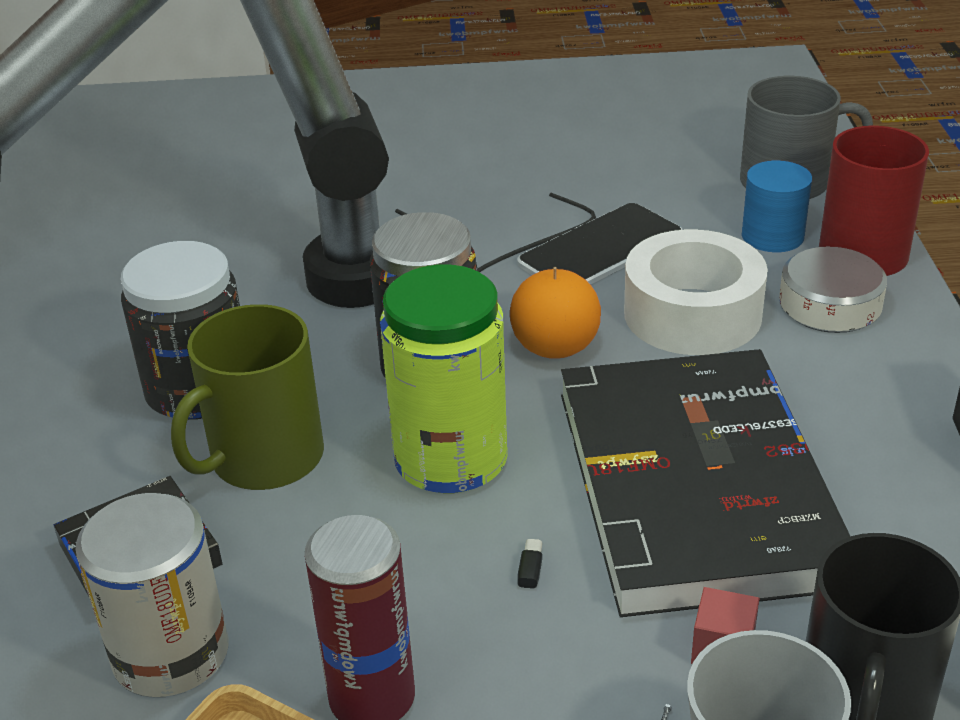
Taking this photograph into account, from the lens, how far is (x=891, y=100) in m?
3.411

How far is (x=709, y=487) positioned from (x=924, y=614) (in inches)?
7.05

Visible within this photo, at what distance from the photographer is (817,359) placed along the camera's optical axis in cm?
106.9

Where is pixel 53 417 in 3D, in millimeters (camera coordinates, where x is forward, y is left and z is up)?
(1046, 335, -45)

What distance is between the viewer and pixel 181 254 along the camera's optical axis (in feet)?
3.315

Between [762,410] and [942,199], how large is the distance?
223.7cm

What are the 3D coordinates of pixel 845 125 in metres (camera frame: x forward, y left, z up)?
(1.383, -0.380, 0.244)

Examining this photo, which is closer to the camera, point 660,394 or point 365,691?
point 365,691

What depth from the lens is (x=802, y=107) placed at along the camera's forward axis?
1291mm

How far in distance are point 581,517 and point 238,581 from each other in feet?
0.789

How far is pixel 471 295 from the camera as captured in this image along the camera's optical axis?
0.896 m

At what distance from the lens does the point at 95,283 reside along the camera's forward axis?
47.11 inches

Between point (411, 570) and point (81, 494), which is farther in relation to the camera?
point (81, 494)

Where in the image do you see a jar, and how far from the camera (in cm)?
(445, 377), 88.8 cm

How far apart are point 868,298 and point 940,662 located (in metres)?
0.410

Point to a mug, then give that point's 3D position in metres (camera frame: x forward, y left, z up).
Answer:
[794, 131], at (1.221, -0.289, 0.210)

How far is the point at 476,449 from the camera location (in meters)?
0.934

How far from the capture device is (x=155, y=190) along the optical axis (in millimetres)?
1327
